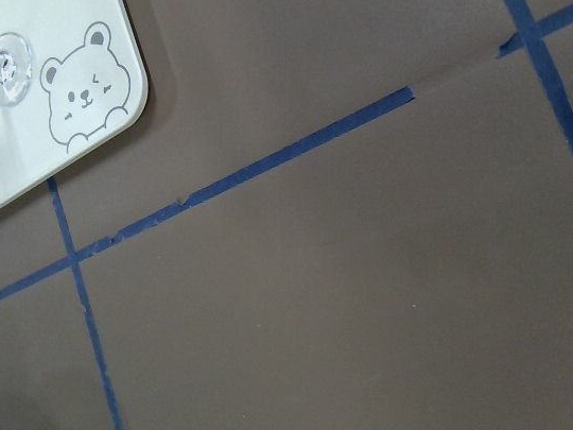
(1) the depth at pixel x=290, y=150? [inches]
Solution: 13.4 inches.
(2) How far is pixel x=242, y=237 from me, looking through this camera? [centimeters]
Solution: 36.0 centimeters.
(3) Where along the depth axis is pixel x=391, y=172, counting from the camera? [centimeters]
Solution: 30.8 centimeters.
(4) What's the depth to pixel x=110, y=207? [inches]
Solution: 16.5 inches.
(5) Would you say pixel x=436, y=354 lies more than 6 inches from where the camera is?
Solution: Yep.
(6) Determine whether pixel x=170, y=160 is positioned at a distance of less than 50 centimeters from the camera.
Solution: Yep.
